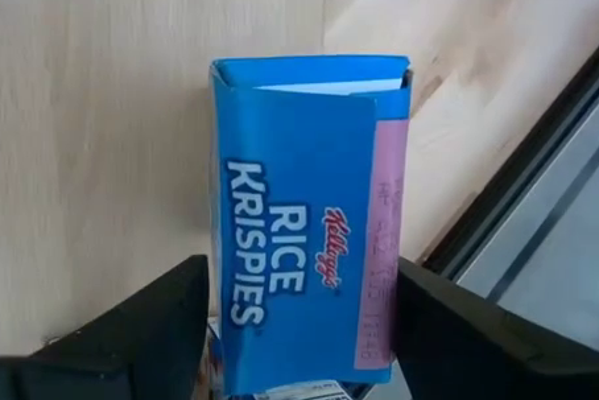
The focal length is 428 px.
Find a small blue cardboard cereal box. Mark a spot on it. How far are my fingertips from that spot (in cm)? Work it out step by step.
Where the fingertips would meet: pixel (296, 274), depth ≈ 10.9 cm
Small blue cardboard cereal box: pixel (307, 214), depth ≈ 8.3 cm
Ahead = object depth - fingertip depth = 8.3 - 10.9 = -2.6 cm
Right of the fingertips ≈ 0.0 cm
Down from the fingertips ≈ -1.6 cm
Straight-line distance = √(ahead² + right² + down²) = √((-2.6)² + 0.0² + (-1.6)²) = 3.1 cm
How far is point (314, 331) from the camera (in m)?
0.09
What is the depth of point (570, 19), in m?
0.33
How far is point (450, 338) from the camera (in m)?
0.07
